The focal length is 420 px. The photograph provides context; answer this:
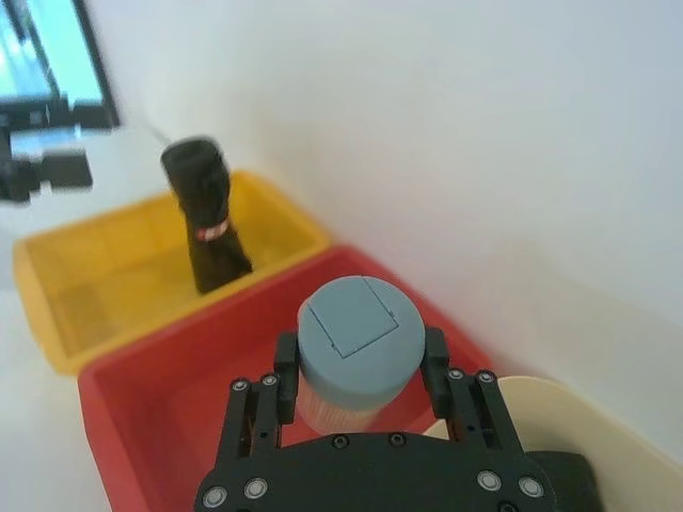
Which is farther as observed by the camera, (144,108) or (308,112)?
(144,108)

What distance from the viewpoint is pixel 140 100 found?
0.697 m

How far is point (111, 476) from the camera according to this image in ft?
0.766

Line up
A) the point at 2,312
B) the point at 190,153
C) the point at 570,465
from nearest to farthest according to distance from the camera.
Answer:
the point at 570,465 < the point at 190,153 < the point at 2,312

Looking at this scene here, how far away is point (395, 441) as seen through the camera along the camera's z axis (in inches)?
4.47

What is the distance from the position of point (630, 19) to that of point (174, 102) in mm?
563

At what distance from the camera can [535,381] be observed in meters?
0.283

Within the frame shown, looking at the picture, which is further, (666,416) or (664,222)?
(666,416)

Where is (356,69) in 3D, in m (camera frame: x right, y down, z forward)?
(0.010, -0.140, 0.314)

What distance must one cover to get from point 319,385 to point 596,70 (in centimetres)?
19.2

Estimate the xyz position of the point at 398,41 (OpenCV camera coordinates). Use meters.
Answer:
(0.036, -0.142, 0.275)

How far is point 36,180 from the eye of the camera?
0.671ft

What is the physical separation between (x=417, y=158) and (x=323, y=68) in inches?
4.40

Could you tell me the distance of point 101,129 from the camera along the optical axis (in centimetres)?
26.1

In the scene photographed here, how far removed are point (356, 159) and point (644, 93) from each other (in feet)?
0.688

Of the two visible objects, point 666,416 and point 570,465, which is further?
point 570,465

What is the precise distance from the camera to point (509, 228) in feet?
0.897

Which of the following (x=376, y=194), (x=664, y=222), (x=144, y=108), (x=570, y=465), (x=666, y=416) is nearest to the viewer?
(x=664, y=222)

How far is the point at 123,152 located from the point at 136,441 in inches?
18.65

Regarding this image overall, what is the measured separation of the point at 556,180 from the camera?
23.5 centimetres

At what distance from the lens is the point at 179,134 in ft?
2.036

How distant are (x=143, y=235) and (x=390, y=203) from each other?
26.8 centimetres

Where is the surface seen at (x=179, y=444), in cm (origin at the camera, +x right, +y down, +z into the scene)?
(-12.3, 14.2, 31.4)
